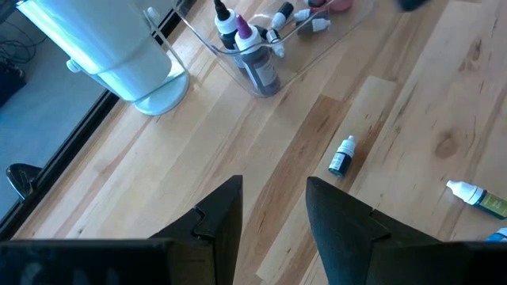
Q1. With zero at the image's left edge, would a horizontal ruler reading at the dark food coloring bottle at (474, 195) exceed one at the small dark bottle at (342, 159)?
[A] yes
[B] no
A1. A

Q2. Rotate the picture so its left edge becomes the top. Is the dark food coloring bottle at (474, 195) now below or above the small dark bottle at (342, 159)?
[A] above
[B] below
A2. B

